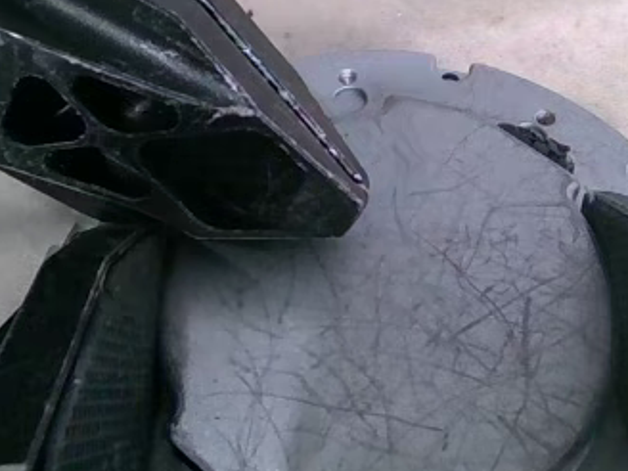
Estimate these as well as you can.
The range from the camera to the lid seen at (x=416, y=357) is 9 centimetres.
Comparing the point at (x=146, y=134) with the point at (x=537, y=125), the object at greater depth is the point at (x=537, y=125).
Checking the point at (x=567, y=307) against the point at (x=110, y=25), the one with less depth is the point at (x=110, y=25).
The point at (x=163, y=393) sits 9 centimetres from the camera.
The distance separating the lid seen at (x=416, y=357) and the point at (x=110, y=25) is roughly 5 centimetres.
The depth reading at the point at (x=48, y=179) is 8 centimetres.
